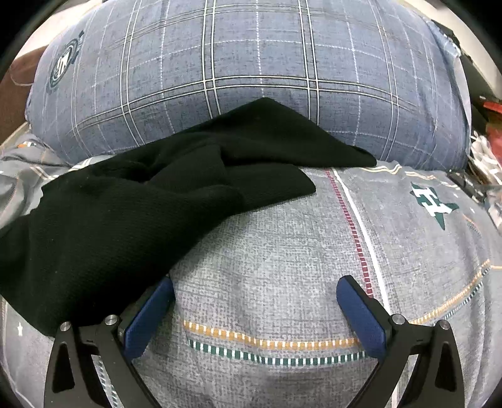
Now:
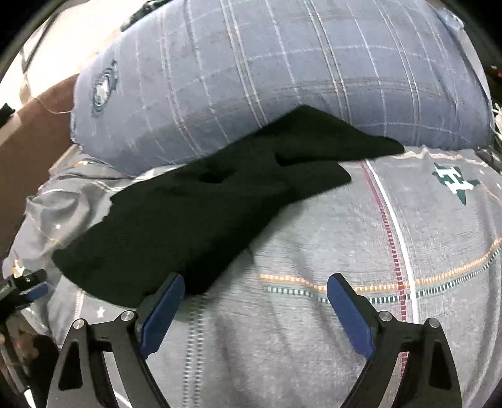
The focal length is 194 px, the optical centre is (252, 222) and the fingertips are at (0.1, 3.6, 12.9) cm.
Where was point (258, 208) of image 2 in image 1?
[195, 216]
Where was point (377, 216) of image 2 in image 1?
[349, 241]
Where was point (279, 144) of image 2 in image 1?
[228, 140]
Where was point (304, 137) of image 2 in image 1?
[261, 134]
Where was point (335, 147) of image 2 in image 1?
[297, 150]
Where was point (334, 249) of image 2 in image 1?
[292, 287]
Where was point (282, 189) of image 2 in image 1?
[228, 195]
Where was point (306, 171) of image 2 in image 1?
[260, 175]
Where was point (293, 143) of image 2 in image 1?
[246, 140]
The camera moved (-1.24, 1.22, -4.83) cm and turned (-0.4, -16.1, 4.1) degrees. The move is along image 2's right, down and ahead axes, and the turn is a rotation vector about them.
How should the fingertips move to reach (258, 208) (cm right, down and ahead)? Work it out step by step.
Match in image 1: (195, 216)
Lens distortion: too large to triangulate
Depth by eye ≈ 16.6 cm
Right of the camera = (x - centre x) × depth / focal length = (258 - 252) × 16.6 / 194 = 0.5 cm
Down from the camera = (y - centre y) × depth / focal length = (208 - 222) × 16.6 / 194 = -1.2 cm
Offset = (right, down, depth) - fingertips = (0.5, -1.2, 16.6) - (0.1, 3.6, 12.9) = (0.4, -4.8, 3.7) cm
Between the fingers? no
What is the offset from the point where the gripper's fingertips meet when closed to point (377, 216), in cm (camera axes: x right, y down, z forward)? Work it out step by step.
Match in image 1: (349, 241)
Lens distortion: too large to triangulate
Depth by eye ≈ 14.9 cm
Right of the camera ≈ 11.4 cm
Down from the camera ≈ -0.6 cm
Offset = (right, down, depth) - fingertips = (11.4, -0.6, 14.9) - (0.1, 3.6, 12.9) = (11.3, -4.2, 2.0) cm
Between the fingers? no
